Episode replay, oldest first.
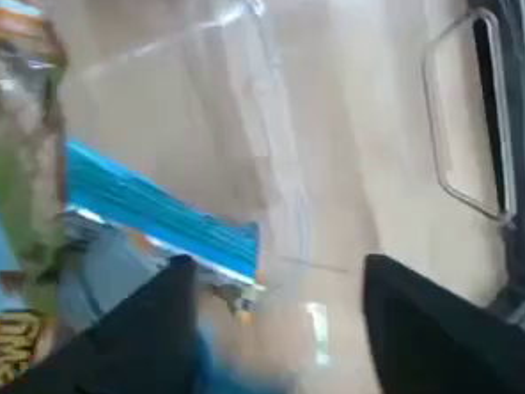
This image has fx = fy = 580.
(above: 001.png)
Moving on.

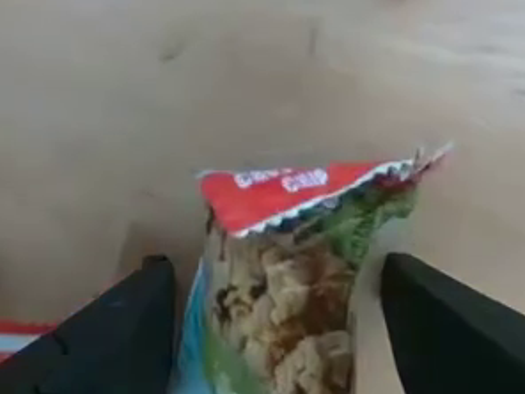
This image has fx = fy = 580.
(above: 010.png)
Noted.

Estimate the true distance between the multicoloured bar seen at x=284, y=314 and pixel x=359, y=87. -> As the crow flies, the multicoloured bar seen at x=284, y=314 to pixel x=359, y=87 is 4.3 cm.
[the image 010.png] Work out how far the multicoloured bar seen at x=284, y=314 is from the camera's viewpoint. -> The camera is separated from the multicoloured bar seen at x=284, y=314 by 8.7 cm.
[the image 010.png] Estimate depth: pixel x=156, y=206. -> The image puts pixel x=156, y=206 at a depth of 10.7 cm.
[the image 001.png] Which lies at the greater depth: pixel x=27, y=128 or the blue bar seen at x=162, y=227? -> Of pixel x=27, y=128 and the blue bar seen at x=162, y=227, the one with the larger depth is the blue bar seen at x=162, y=227.
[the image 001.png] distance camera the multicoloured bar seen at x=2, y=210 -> The multicoloured bar seen at x=2, y=210 lies at roughly 15.5 cm from the camera.
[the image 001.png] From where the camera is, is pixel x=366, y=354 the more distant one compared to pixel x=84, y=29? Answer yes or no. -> Yes
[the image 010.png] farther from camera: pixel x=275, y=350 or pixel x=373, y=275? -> As for pixel x=275, y=350 and pixel x=373, y=275, the farther away is pixel x=373, y=275.
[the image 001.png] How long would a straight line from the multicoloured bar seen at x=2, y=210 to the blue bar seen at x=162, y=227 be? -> Taking depth into account, the multicoloured bar seen at x=2, y=210 and the blue bar seen at x=162, y=227 are 5.6 cm apart.
